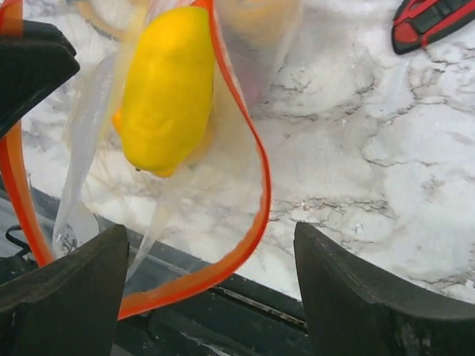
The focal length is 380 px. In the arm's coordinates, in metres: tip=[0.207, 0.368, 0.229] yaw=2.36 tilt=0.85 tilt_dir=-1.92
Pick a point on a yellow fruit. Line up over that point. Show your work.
Yellow fruit: at (166, 84)
Spot straight below the gripper: (321, 177)
Gap right in the picture: about -0.073 m
Gap up in the picture: about 0.070 m
Picture right, in the arm's axes = (cos(yaw), sin(yaw)) = (cos(2.36), sin(2.36)) = (-0.710, 0.704)
Picture up, in the arm's axes = (-sin(yaw), cos(yaw)) = (-0.704, -0.710)
Move = gap right * picture right + gap up * picture up = -0.073 * (-0.710, 0.704) + 0.070 * (-0.704, -0.710) = (0.003, -0.101) m
Goal = tip + move = (0.207, 0.368) + (0.003, -0.101) = (0.210, 0.267) m
Distance to move = sqrt(0.003^2 + (-0.101)^2) = 0.101 m
Lined up before the move (within 0.02 m)? 0.101 >= 0.02, so no
